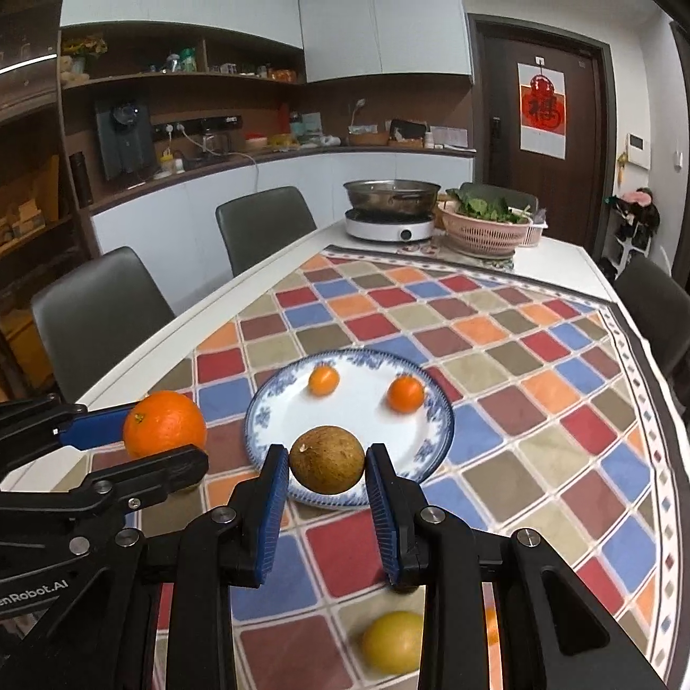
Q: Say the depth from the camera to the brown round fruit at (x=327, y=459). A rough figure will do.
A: 11 centimeters
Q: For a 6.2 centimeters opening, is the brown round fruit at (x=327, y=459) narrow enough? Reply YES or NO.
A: YES
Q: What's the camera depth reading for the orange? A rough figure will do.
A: 12 centimeters
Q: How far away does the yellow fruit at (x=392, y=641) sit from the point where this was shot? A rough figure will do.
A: 14 centimeters
